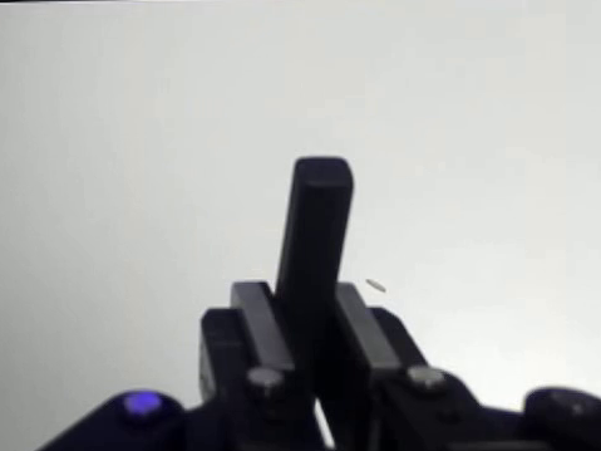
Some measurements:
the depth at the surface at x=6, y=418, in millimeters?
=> From the viewpoint of this photo, the surface at x=6, y=418 is 300 millimeters away.
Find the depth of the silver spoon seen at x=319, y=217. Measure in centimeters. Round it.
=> The camera sees the silver spoon seen at x=319, y=217 at a depth of 15 centimeters.
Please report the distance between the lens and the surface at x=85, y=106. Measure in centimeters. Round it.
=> The range from the camera to the surface at x=85, y=106 is 35 centimeters.
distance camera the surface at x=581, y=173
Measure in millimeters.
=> The estimated depth of the surface at x=581, y=173 from the camera is 336 millimeters.
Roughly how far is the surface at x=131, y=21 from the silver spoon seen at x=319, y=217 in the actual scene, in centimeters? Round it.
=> The segment joining the surface at x=131, y=21 and the silver spoon seen at x=319, y=217 has a length of 24 centimeters.
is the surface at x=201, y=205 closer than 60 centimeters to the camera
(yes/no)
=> Yes
